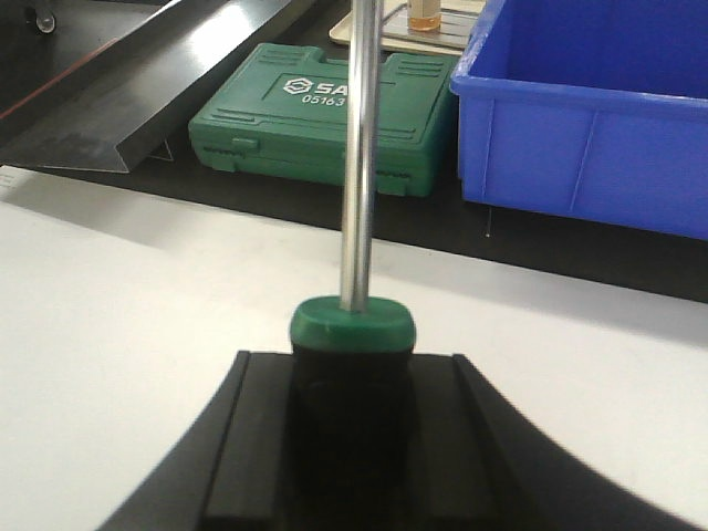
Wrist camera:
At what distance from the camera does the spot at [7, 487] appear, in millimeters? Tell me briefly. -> The spot at [7, 487] sits 511 mm from the camera.
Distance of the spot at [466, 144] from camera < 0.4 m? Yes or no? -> no
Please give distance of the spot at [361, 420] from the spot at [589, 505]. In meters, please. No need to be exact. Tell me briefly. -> Measured point to point, the spot at [361, 420] and the spot at [589, 505] are 0.04 m apart.
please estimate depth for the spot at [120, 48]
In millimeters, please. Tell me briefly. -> The range from the camera to the spot at [120, 48] is 1033 mm.
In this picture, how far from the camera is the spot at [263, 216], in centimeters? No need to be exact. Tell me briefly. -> The distance between the lens and the spot at [263, 216] is 76 cm.
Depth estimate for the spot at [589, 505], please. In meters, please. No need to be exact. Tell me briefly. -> The distance between the lens and the spot at [589, 505] is 0.07 m.
